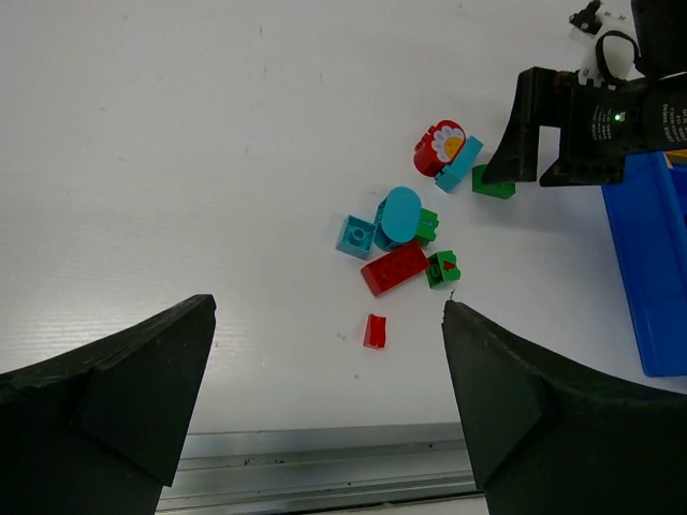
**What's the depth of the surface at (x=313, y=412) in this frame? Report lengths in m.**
About 0.379 meters

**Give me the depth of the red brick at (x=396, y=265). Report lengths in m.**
About 0.423 meters

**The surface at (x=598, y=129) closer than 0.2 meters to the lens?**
No

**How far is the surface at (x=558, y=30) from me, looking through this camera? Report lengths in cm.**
About 63.6 centimeters

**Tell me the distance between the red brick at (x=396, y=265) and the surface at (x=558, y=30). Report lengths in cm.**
About 49.9 centimeters

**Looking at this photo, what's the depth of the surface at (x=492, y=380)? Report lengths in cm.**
About 10.0 centimeters

